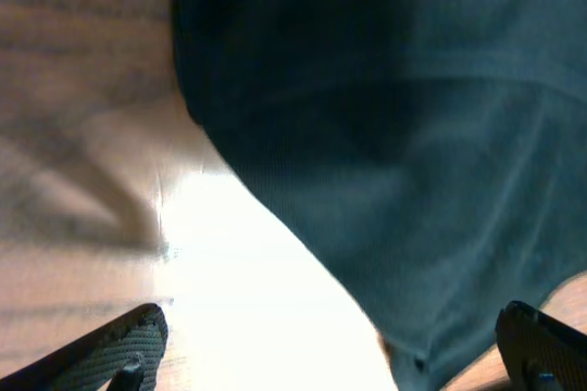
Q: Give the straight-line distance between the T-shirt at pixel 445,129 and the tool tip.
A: 7.9 centimetres
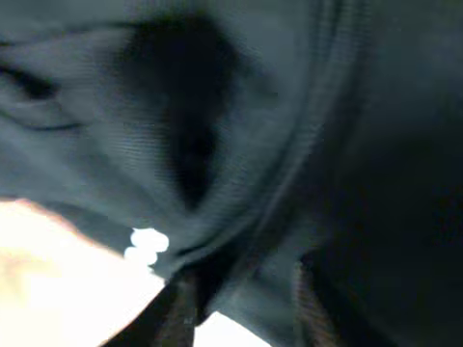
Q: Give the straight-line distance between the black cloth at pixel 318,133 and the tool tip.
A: 5.2 centimetres
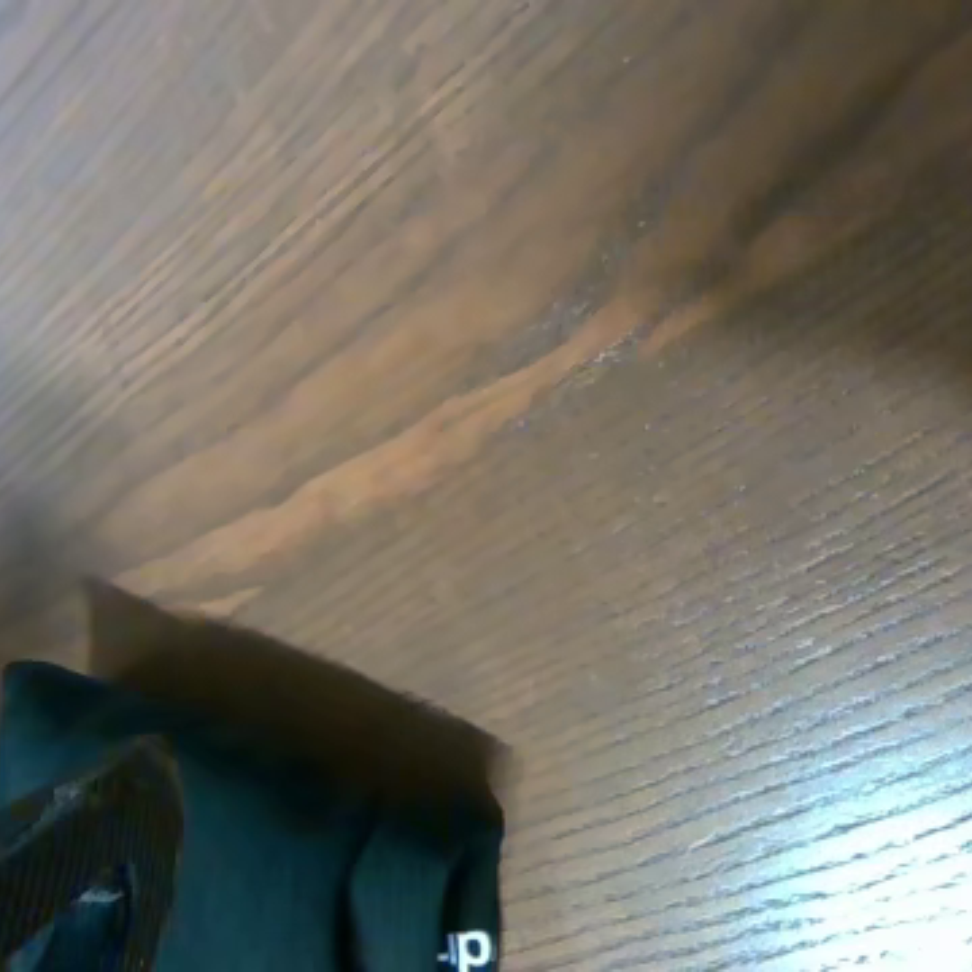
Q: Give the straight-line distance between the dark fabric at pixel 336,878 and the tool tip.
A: 14.7 centimetres
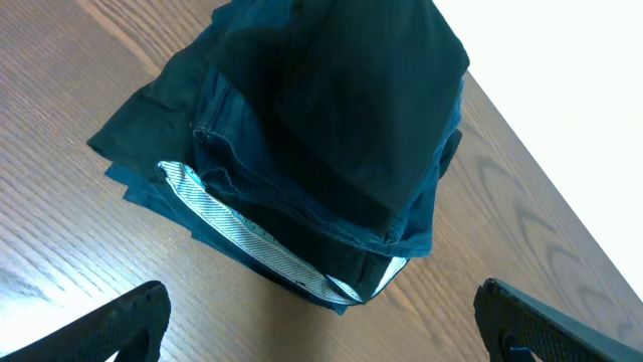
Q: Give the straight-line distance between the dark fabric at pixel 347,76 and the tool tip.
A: 18.0 centimetres
